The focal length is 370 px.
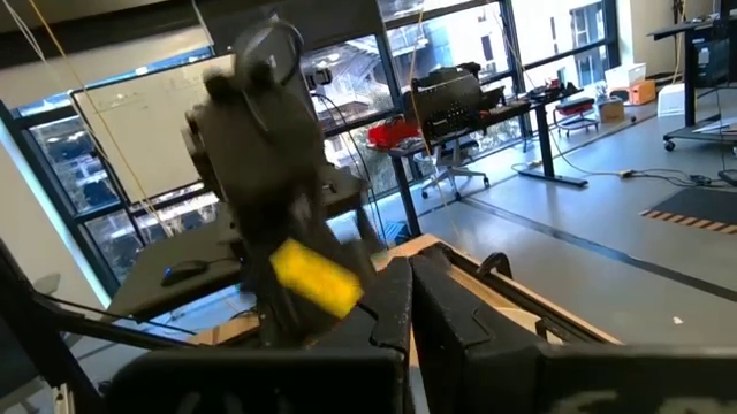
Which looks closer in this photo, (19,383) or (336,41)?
(19,383)

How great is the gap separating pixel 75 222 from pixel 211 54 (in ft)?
5.825

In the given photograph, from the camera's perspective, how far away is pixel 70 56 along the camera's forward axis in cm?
276.0

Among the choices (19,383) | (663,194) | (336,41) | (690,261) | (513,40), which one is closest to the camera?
(19,383)

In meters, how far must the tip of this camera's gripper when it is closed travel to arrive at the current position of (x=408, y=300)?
0.032

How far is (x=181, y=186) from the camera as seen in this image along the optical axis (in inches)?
117.64

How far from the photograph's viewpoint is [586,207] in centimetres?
268.6

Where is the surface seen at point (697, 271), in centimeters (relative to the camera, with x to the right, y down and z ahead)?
(156.4, 31.8, 179.7)

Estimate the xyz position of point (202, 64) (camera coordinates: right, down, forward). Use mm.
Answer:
(-1343, -1097, 2860)

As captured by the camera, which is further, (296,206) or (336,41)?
(336,41)

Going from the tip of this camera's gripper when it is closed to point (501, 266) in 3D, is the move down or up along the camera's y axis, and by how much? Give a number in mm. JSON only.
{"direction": "down", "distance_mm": 100}

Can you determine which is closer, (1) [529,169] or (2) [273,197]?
(2) [273,197]

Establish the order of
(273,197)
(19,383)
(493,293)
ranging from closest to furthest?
(273,197), (493,293), (19,383)

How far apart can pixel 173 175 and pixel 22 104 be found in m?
1.153

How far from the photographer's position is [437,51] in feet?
12.429

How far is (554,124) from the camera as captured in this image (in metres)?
4.106

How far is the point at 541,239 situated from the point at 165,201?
2.884 metres

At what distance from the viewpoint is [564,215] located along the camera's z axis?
8.767ft

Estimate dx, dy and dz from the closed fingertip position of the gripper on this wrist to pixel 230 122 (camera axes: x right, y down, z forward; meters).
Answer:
(-0.093, -0.067, 0.102)

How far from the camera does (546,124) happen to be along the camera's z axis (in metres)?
3.171

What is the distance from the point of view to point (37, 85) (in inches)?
107.87

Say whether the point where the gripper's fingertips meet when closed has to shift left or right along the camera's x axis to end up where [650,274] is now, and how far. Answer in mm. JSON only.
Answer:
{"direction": "right", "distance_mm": 1378}

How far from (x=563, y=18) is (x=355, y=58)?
2591 millimetres

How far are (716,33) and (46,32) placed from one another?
17.391 feet

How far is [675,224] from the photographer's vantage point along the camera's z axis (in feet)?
7.194

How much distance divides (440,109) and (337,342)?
2479mm

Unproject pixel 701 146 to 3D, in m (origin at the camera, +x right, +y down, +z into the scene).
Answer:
(2.672, -0.494, 3.025)
